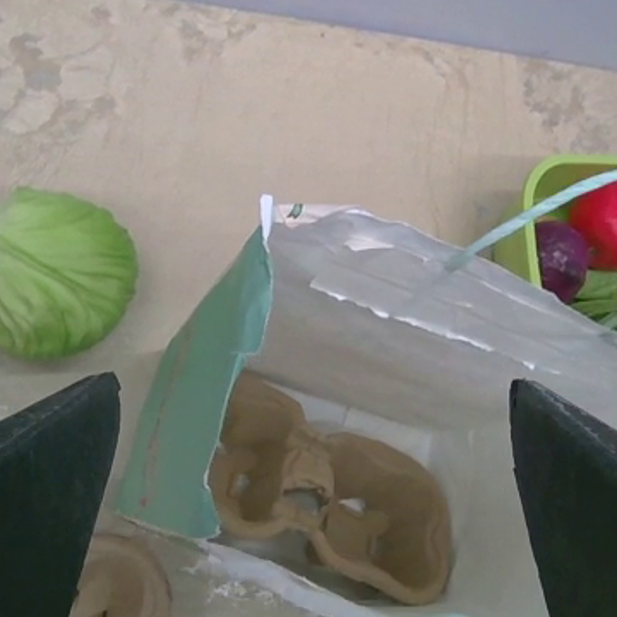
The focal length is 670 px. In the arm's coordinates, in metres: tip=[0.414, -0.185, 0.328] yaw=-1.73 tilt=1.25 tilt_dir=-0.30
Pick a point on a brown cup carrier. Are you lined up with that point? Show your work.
Brown cup carrier: pixel (389, 544)
Spot straight below the gripper: (138, 492)
Error right in the image ≈ 0.163 m
Error up in the image ≈ -0.031 m
Image right, in the arm's axes = (cos(yaw), sin(yaw)) = (cos(-1.73), sin(-1.73)) = (-0.159, -0.987)
Image up, in the arm's axes = (-sin(yaw), cos(yaw)) = (0.987, -0.159)
Move = error right × image right + error up × image up = 0.163 × (-0.159, -0.987) + (-0.031) × (0.987, -0.159) = (-0.057, -0.156) m
Goal = tip + move = (0.414, -0.185) + (-0.057, -0.156) = (0.357, -0.341) m
Distance to move = √((-0.057)² + (-0.156)²) = 0.166 m
Lined up (within 0.02 m)? 0.166 ≥ 0.02, so no
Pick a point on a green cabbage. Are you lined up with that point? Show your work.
Green cabbage: pixel (47, 268)
Spot straight below the gripper: (138, 492)
Error right in the image ≈ -0.070 m
Error up in the image ≈ 0.107 m
Image right, in the arm's axes = (cos(yaw), sin(yaw)) = (cos(-1.73), sin(-1.73)) = (-0.159, -0.987)
Image up, in the arm's axes = (-sin(yaw), cos(yaw)) = (0.987, -0.159)
Move = error right × image right + error up × image up = -0.070 × (-0.159, -0.987) + 0.107 × (0.987, -0.159) = (0.117, 0.052) m
Goal = tip + move = (0.414, -0.185) + (0.117, 0.052) = (0.531, -0.133) m
Distance to move = √(0.117² + 0.052²) = 0.128 m
Lined up (within 0.02 m)? 0.128 ≥ 0.02, so no
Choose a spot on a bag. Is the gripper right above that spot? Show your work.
Bag: pixel (396, 350)
Spot straight below the gripper: (138, 492)
Error right in the image ≈ 0.097 m
Error up in the image ≈ 0.059 m
Image right, in the arm's axes = (cos(yaw), sin(yaw)) = (cos(-1.73), sin(-1.73)) = (-0.159, -0.987)
Image up, in the arm's axes = (-sin(yaw), cos(yaw)) = (0.987, -0.159)
Move = error right × image right + error up × image up = 0.097 × (-0.159, -0.987) + 0.059 × (0.987, -0.159) = (0.043, -0.105) m
Goal = tip + move = (0.414, -0.185) + (0.043, -0.105) = (0.457, -0.290) m
Distance to move = √(0.043² + (-0.105)²) = 0.113 m
Lined up (within 0.02 m)? 0.113 ≥ 0.02, so no
